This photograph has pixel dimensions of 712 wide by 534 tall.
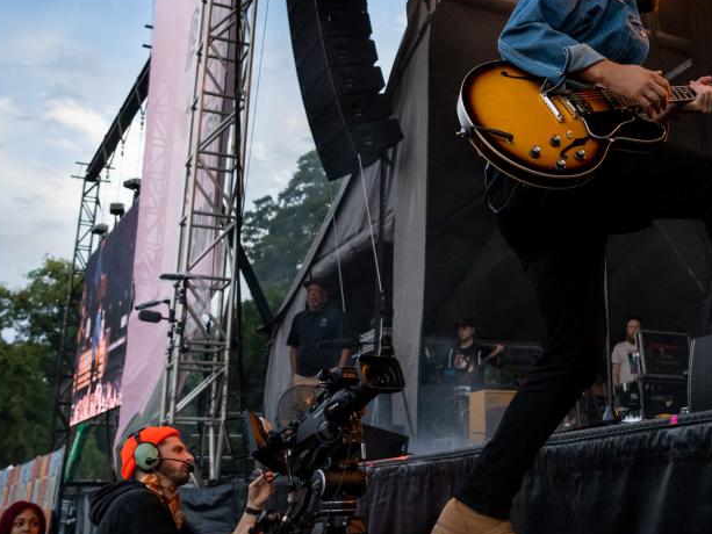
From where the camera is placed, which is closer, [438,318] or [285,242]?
[438,318]

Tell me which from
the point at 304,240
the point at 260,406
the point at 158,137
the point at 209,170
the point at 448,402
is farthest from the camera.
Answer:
the point at 304,240

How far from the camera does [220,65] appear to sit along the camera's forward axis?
975 cm

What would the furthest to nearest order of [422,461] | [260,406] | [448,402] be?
[260,406]
[448,402]
[422,461]

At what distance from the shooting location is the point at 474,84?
6.56 feet

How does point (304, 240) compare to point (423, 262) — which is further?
point (304, 240)

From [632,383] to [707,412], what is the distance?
4.52m

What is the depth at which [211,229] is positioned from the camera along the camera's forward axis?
9443mm

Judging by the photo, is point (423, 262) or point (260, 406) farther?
point (260, 406)

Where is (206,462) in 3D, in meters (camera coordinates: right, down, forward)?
(-1.66, 2.17, 9.51)

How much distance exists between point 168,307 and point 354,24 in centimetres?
362

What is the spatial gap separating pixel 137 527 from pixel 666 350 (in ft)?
19.7

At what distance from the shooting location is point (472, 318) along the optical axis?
8.41 metres

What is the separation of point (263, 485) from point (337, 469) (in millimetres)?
404

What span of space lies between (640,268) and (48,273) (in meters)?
36.5

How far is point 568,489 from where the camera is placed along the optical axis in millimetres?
2467

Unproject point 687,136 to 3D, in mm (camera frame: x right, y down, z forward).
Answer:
(3490, -1377, 8677)

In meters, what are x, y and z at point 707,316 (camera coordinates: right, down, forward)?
(3.02, 0.42, 7.09)

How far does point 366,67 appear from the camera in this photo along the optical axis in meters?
8.73

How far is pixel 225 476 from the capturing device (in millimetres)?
7959

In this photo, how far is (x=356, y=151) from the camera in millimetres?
8984

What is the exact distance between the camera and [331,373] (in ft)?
10.8

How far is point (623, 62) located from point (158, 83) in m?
10.5
